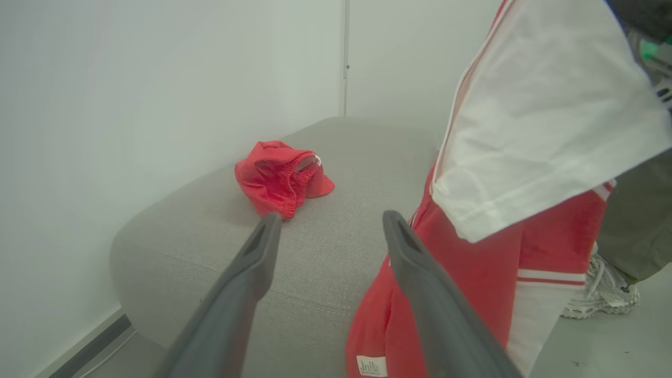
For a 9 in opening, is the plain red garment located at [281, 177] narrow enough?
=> Yes
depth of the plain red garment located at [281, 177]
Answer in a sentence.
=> The distance from the camera to the plain red garment located at [281, 177] is 41 cm.
